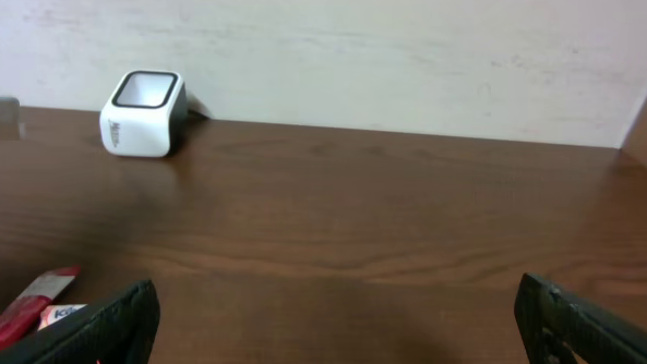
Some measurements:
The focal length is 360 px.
Input: What's the depth of the surface at (630, 174) in this frame? (Unit: centimeters) A rough figure will do. Write numbers in words.
Output: Fifty-three centimetres.
Input: Would you say the surface at (96, 226) lies more than 19 centimetres from where the camera is?
Output: Yes.
Input: The surface at (484, 68) and the surface at (369, 336): distance? (Unit: centimeters) A rough figure will do. Write numbers in words.
Output: Forty-six centimetres.
Input: Now find how far the surface at (128, 310) is from the surface at (96, 226). (Unit: centimeters) A rough figure will do. Write numbers in words.
Output: Thirty-three centimetres.
